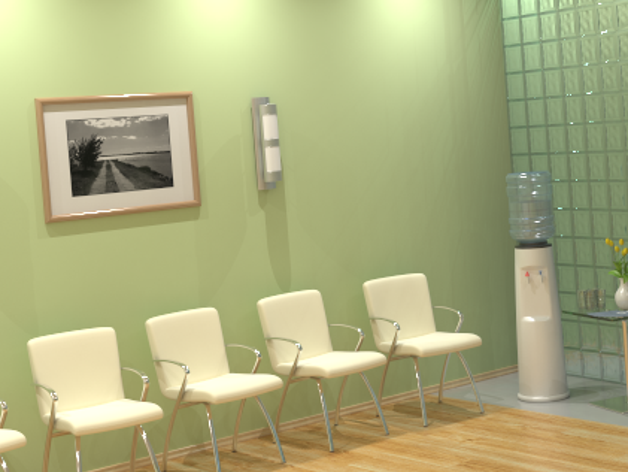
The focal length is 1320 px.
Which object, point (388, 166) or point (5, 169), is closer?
point (5, 169)

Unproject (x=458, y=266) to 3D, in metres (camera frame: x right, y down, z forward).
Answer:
(1.03, 0.22, 9.41)

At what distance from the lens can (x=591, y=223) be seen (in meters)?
9.06

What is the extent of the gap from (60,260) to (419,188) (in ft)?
8.81

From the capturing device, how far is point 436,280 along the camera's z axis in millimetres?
9291

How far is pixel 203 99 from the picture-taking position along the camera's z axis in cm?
816

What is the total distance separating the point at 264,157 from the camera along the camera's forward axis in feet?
27.2

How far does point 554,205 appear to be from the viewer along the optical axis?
30.7 ft

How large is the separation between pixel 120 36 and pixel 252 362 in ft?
7.12

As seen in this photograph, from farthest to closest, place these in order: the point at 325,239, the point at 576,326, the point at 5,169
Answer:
1. the point at 576,326
2. the point at 325,239
3. the point at 5,169

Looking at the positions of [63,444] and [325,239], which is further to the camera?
[325,239]

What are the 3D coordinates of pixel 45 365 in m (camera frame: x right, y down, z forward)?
(-1.44, 0.69, 7.37)

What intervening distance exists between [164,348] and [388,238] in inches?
76.6

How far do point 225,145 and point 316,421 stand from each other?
74.8 inches

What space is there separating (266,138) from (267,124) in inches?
3.3

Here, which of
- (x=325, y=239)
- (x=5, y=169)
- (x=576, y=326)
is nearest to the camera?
(x=5, y=169)

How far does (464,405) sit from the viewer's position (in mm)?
8786

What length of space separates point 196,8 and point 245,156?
960 mm

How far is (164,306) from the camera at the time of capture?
804 cm

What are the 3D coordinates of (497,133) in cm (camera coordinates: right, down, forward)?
(134, -75, 961)

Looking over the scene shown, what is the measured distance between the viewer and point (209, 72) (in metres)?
8.18

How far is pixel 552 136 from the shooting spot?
930 centimetres

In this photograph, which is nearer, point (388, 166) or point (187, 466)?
point (187, 466)
